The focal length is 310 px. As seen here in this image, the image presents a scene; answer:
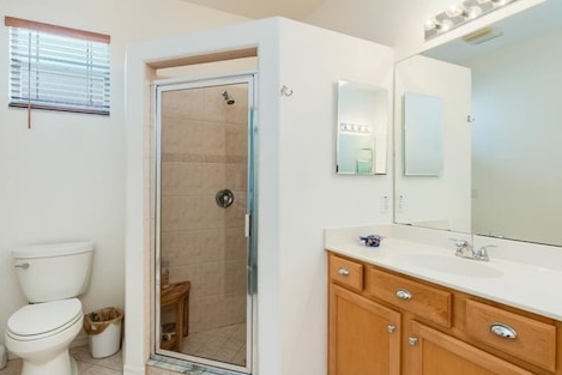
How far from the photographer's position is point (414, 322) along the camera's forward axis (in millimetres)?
1250

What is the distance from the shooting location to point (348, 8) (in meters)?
2.40

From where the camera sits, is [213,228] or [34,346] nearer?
[34,346]

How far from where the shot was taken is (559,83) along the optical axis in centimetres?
135

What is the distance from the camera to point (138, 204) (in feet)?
6.10

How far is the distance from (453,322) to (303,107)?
1.19 m

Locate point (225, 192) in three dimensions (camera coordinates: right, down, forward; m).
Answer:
(-0.40, 0.04, 2.20)

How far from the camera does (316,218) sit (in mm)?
1731

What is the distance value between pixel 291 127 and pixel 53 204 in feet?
5.89

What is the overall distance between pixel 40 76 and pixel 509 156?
2924 mm

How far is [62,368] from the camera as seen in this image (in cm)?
169

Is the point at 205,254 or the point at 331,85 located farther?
the point at 205,254

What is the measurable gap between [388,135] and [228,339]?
1694 millimetres

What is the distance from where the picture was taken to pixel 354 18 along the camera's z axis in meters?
2.35

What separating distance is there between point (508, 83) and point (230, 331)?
6.92 feet

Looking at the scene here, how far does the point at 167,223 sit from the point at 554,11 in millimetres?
2254

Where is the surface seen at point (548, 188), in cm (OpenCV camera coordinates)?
(115, 1, 137)

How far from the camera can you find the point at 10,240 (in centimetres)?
205

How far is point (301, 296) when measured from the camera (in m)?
1.68

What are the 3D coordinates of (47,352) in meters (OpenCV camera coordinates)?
(-1.21, 0.85, 1.55)

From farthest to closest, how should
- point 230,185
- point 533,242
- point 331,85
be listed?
point 230,185 → point 331,85 → point 533,242

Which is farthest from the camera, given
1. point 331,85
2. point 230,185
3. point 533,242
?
point 230,185

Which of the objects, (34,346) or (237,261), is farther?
(237,261)
